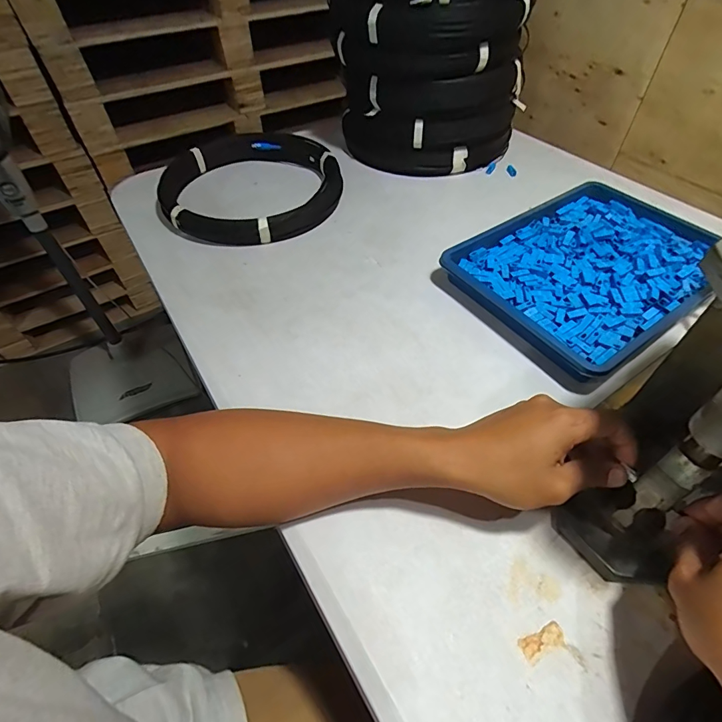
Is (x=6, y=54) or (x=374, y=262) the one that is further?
(x=6, y=54)

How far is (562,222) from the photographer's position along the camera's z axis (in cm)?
57.5

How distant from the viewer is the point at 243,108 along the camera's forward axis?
1264 millimetres

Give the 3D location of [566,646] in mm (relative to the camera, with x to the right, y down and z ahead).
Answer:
(144, 201, 290)

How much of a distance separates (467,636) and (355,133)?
0.732 m

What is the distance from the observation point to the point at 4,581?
0.192 metres

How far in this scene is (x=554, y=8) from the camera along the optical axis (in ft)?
2.476

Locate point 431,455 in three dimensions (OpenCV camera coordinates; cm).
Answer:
(5.2, 7.0, 30.5)

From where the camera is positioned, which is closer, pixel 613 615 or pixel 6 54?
pixel 613 615

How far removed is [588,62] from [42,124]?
47.75 inches

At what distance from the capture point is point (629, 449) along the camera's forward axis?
0.309 metres

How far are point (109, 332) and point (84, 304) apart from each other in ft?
0.452

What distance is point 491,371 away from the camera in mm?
445

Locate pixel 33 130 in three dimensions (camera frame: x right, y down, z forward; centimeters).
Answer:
(-78.6, -55.3, 98.7)

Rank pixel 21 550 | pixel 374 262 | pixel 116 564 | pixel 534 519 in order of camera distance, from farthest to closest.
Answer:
1. pixel 374 262
2. pixel 534 519
3. pixel 116 564
4. pixel 21 550

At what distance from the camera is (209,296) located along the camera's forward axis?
0.531 m

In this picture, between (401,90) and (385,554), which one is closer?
(385,554)

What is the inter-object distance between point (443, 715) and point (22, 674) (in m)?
0.238

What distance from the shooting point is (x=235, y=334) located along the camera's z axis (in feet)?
1.594

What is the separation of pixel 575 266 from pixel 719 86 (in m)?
0.410

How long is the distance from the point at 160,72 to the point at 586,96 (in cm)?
107.3

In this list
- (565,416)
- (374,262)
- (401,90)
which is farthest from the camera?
(401,90)

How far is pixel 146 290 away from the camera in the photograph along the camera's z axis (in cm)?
148.3
